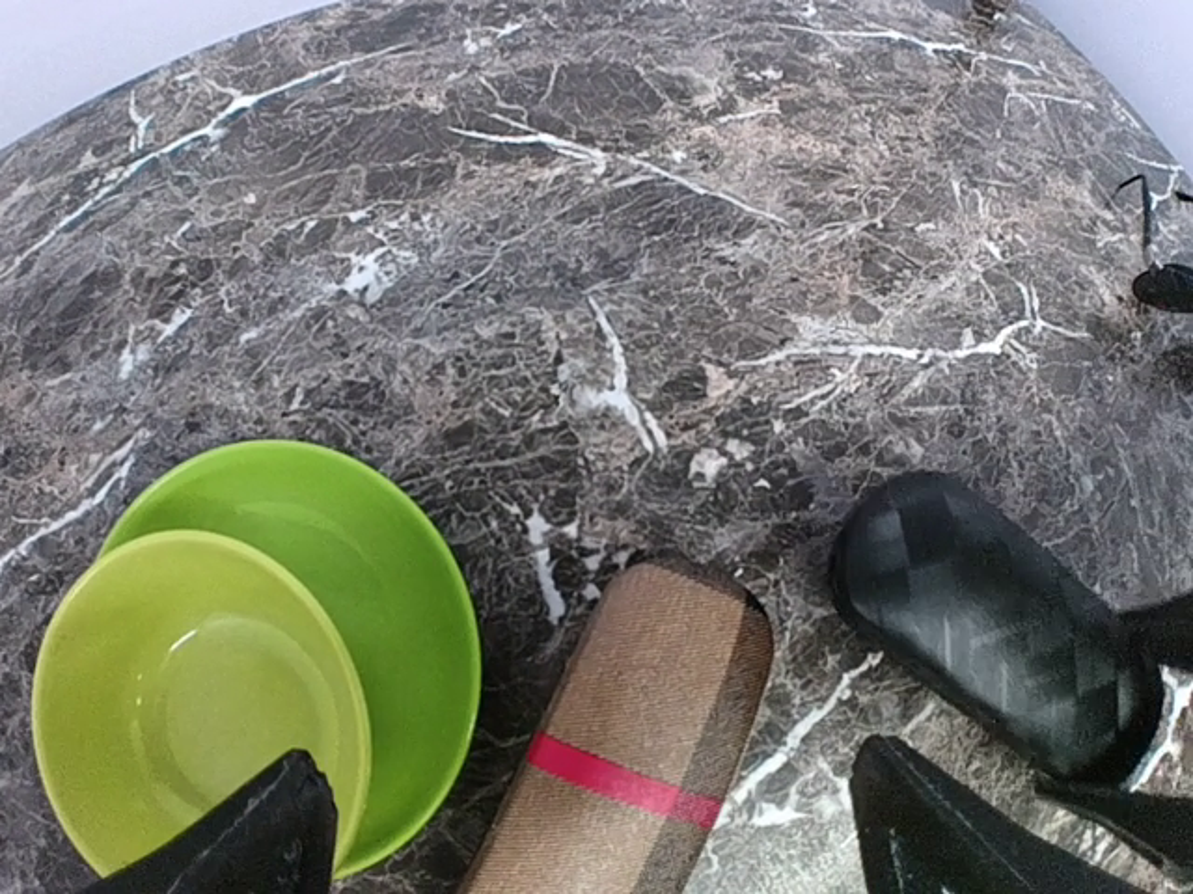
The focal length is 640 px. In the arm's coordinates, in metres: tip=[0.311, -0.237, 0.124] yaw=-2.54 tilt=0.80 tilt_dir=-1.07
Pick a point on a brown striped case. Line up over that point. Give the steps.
Brown striped case: at (619, 790)
Spot straight below the gripper: (565, 749)
Gap right in the picture ~ 0.015 m
Gap up in the picture ~ -0.012 m
Picture right, in the arm's axes = (cos(yaw), sin(yaw)) = (cos(-2.54), sin(-2.54)) = (-0.824, -0.566)
Picture up, in the arm's axes = (-sin(yaw), cos(yaw)) = (0.566, -0.824)
Move = gap right * picture right + gap up * picture up = 0.015 * (-0.824, -0.566) + (-0.012) * (0.566, -0.824) = (-0.019, 0.001) m
New position = tip + move = (0.311, -0.237) + (-0.019, 0.001) = (0.292, -0.236) m
Distance to move = sqrt((-0.019)**2 + 0.001**2) = 0.019 m
Lined up to begin with (within 0.02 m)? 0.019 < 0.02, so yes
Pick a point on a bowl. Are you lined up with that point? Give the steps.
Bowl: at (312, 507)
Spot straight below the gripper: (565, 749)
Gap right in the picture ~ -0.086 m
Gap up in the picture ~ 0.075 m
Picture right, in the arm's axes = (cos(yaw), sin(yaw)) = (cos(-2.54), sin(-2.54)) = (-0.824, -0.566)
Picture up, in the arm's axes = (-sin(yaw), cos(yaw)) = (0.566, -0.824)
Move = gap right * picture right + gap up * picture up = -0.086 * (-0.824, -0.566) + 0.075 * (0.566, -0.824) = (0.113, -0.013) m
New position = tip + move = (0.311, -0.237) + (0.113, -0.013) = (0.424, -0.250) m
Distance to move = sqrt(0.113**2 + (-0.013)**2) = 0.114 m
Lined up (within 0.02 m)? 0.114 >= 0.02, so no
